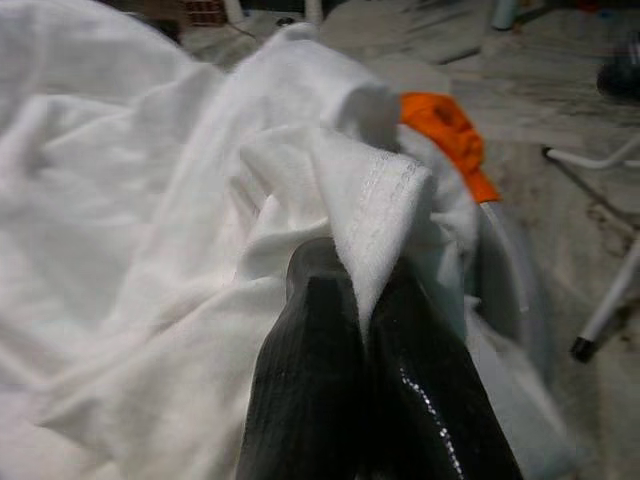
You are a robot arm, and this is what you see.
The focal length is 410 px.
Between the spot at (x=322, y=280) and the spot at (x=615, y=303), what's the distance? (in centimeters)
88 centimeters
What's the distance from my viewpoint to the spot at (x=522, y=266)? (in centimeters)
21 centimeters
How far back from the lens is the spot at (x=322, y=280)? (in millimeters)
67 millimeters
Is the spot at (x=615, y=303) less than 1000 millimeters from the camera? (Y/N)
Y
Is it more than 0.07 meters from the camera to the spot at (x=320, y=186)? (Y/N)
Y
